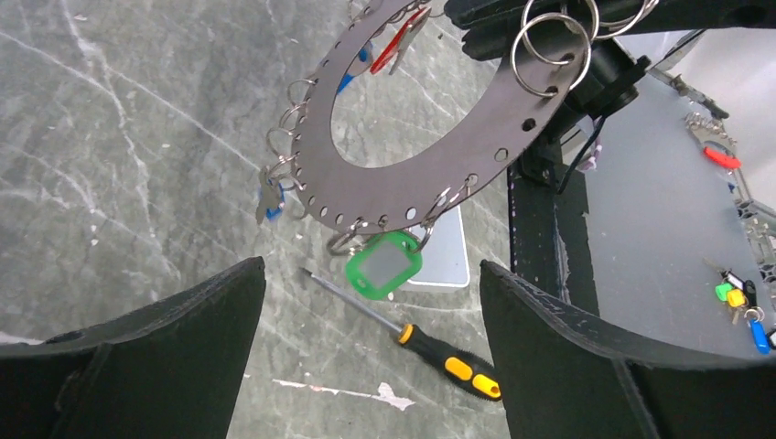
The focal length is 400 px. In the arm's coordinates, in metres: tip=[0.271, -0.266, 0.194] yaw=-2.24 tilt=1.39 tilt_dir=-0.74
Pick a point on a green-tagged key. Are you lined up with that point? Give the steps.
Green-tagged key: at (381, 267)
Spot straight below the gripper: (367, 271)
Offset right in the picture ~ 0.005 m
Offset up in the picture ~ 0.003 m
Picture right, in the arm's axes = (cos(yaw), sin(yaw)) = (cos(-2.24), sin(-2.24)) = (-0.620, -0.784)
Picture up, in the arm's axes = (-sin(yaw), cos(yaw)) = (0.784, -0.620)
Move = offset right * picture right + offset up * picture up = 0.005 * (-0.620, -0.784) + 0.003 * (0.784, -0.620) = (-0.001, -0.006) m
New position = tip + move = (0.271, -0.266) + (-0.001, -0.006) = (0.270, -0.272) m
Distance to move = sqrt((-0.001)**2 + (-0.006)**2) = 0.006 m
Lined up (within 0.02 m)? 0.006 < 0.02, so yes
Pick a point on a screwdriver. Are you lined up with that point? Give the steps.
Screwdriver: at (459, 365)
Spot straight below the gripper: (367, 271)
Offset right in the picture ~ 0.136 m
Offset up in the picture ~ -0.005 m
Picture right, in the arm's axes = (cos(yaw), sin(yaw)) = (cos(-2.24), sin(-2.24)) = (-0.620, -0.784)
Picture up, in the arm's axes = (-sin(yaw), cos(yaw)) = (0.784, -0.620)
Move = offset right * picture right + offset up * picture up = 0.136 * (-0.620, -0.784) + (-0.005) * (0.784, -0.620) = (-0.088, -0.104) m
New position = tip + move = (0.271, -0.266) + (-0.088, -0.104) = (0.183, -0.370) m
Distance to move = sqrt((-0.088)**2 + (-0.104)**2) = 0.136 m
Lined up (within 0.02 m)? 0.136 >= 0.02, so no
